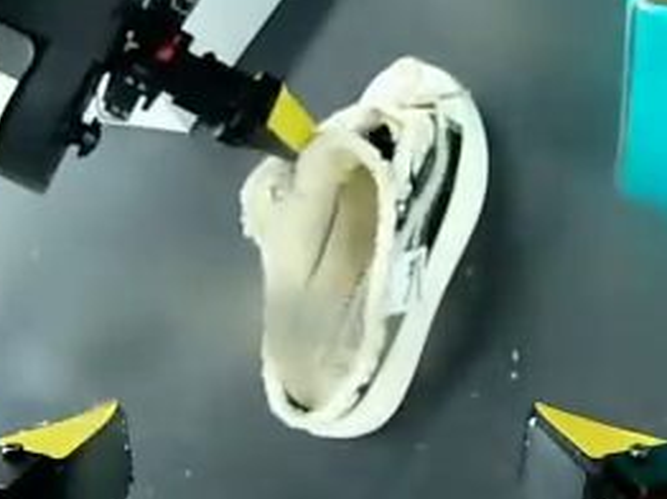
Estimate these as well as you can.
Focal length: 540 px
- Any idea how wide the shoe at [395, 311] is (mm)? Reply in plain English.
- To fit around the shoe at [395, 311], the fingers should spread 135 millimeters.
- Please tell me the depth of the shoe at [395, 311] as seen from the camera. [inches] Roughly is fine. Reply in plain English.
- In this image, the depth of the shoe at [395, 311] is roughly 11 inches.
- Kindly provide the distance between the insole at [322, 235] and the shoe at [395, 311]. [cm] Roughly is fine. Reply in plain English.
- The 3D distance between the insole at [322, 235] and the shoe at [395, 311] comes to 7 centimeters.
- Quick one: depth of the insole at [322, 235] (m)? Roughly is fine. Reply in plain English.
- Measured from the camera, the insole at [322, 235] is 0.32 meters away.
